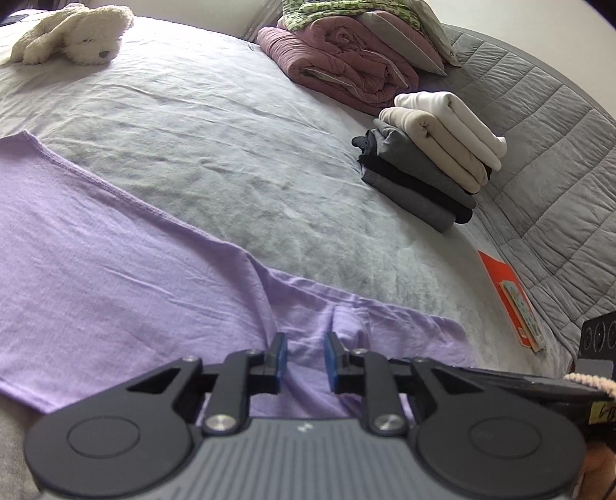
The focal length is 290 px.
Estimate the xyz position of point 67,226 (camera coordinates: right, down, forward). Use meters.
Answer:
(-0.155, -0.029, 0.140)

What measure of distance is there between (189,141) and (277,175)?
0.109 m

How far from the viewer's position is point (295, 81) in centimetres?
77.1

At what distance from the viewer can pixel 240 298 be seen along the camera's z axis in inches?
7.23

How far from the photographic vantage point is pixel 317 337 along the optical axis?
19.3 centimetres

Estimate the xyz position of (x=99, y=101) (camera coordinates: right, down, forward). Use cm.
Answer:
(-25.4, -21.1, 24.2)

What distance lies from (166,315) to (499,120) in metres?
1.039

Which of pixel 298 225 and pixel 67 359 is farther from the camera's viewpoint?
pixel 298 225

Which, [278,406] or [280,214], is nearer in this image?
[278,406]

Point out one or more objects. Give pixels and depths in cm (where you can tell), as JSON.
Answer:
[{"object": "purple shirt", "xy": [115, 270], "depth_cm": 14.5}, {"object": "white toy dog", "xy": [73, 34]}, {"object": "bed", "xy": [230, 153], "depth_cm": 29.9}, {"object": "orange book", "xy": [496, 270], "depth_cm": 52.7}, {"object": "rolled pink blanket", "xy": [338, 64], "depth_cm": 77.3}]

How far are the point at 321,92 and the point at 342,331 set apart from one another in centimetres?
89.7

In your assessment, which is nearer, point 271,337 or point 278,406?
point 278,406

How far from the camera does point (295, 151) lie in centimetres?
39.0

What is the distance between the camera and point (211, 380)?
90mm

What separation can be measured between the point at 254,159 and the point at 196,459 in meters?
0.322

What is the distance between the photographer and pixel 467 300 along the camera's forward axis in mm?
366

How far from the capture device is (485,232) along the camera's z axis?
2.119 ft

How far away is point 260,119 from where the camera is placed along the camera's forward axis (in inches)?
16.23
